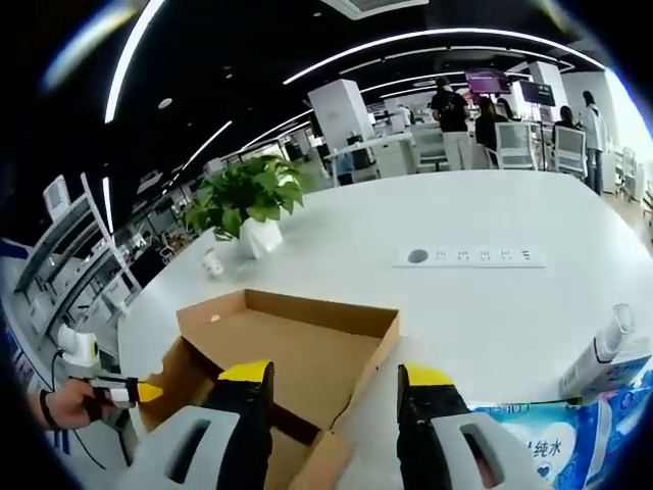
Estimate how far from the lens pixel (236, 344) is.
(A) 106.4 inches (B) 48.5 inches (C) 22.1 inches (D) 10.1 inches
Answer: D
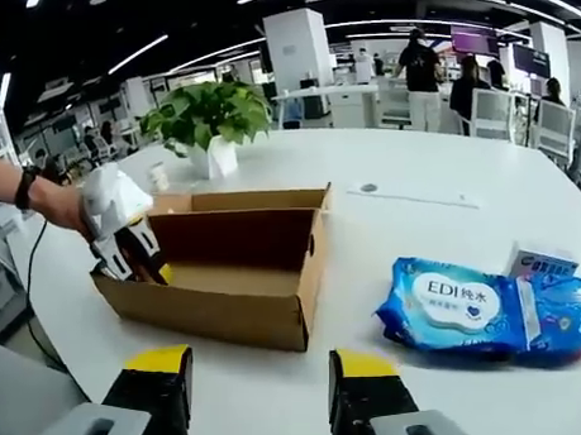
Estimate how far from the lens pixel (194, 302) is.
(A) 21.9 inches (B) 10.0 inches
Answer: B
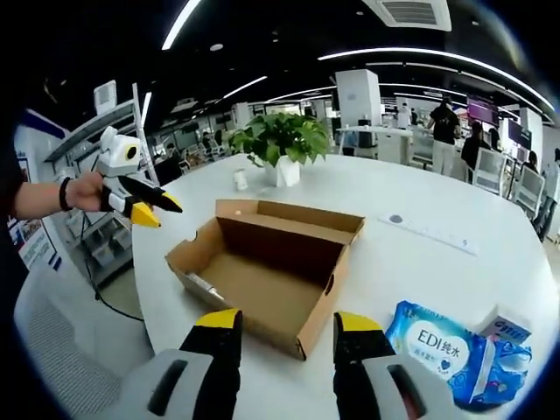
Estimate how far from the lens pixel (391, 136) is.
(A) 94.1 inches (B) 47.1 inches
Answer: A
